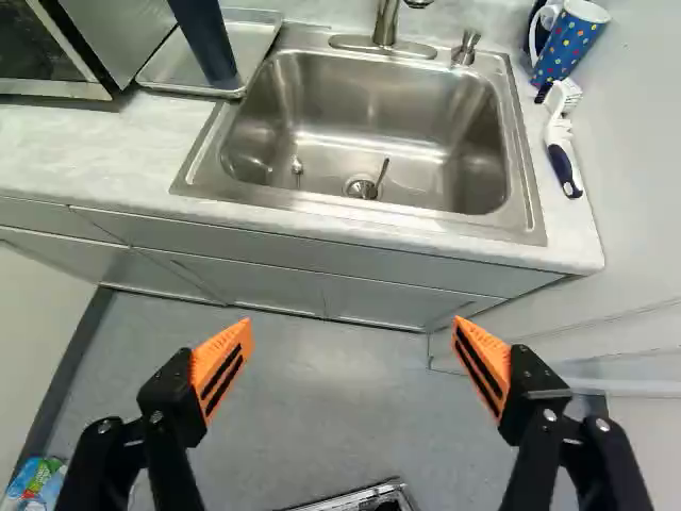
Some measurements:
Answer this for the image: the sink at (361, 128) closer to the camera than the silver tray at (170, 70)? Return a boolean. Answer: false
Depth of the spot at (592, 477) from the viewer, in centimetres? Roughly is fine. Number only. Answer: 9
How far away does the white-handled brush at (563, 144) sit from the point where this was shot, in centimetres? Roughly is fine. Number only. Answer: 46
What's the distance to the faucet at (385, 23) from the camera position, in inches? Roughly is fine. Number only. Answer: 20
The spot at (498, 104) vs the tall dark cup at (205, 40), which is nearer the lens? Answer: tall dark cup at (205, 40)
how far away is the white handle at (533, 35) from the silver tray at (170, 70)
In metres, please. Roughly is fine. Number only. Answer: 0.72
